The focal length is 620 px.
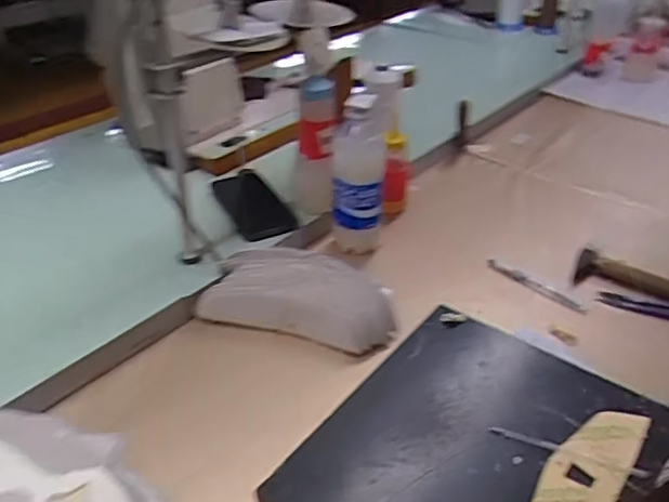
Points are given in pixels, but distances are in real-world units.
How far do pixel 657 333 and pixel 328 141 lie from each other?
0.452m

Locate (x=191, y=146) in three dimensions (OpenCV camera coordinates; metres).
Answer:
(-0.220, -0.160, 0.945)

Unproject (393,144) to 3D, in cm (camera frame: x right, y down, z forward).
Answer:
(8.1, -14.7, 84.7)

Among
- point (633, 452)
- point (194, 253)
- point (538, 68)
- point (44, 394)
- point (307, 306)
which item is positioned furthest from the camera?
point (538, 68)

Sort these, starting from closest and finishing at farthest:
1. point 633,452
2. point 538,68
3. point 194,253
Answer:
point 633,452 < point 194,253 < point 538,68

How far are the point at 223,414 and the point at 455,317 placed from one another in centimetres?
26.6

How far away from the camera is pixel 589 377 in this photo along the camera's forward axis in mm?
603

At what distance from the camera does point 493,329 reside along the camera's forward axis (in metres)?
0.660

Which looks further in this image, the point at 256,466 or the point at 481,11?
the point at 481,11

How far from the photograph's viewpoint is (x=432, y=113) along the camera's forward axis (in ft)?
4.528

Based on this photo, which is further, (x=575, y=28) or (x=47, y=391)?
(x=575, y=28)

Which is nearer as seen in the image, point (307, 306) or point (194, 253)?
point (307, 306)

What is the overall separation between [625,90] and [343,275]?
0.867 m

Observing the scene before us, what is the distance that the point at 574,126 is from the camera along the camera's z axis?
3.724ft

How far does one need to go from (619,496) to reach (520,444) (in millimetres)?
85

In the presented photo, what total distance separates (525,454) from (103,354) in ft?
1.372

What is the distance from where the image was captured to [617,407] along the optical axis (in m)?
0.570

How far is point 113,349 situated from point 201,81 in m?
0.516

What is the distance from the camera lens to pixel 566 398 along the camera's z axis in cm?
58.1

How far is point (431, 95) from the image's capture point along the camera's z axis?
136.8 cm

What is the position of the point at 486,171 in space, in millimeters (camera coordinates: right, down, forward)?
(253, -133, 1025)

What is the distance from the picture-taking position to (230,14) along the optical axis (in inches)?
27.92

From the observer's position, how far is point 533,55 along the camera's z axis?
147.4 cm
